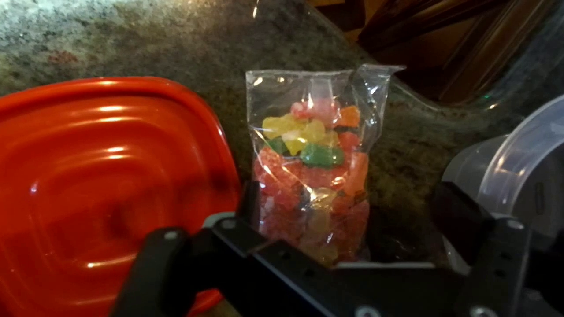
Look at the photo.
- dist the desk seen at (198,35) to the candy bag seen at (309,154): 98 millimeters
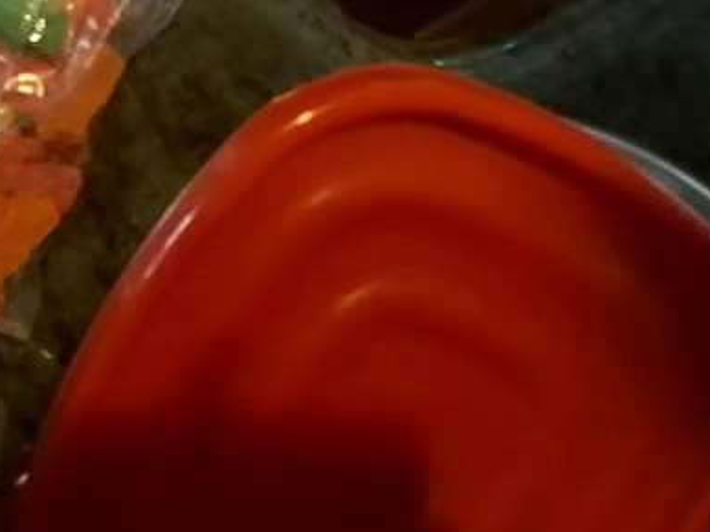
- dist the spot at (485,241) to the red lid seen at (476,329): 20 millimeters
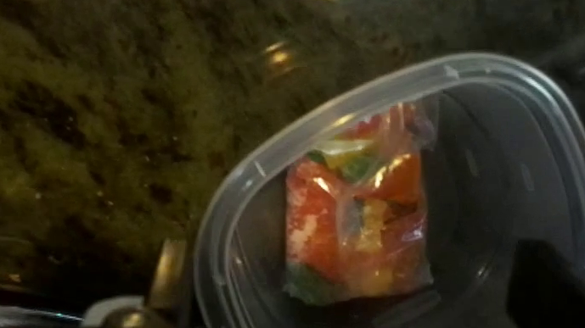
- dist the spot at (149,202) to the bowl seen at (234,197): 78 millimeters
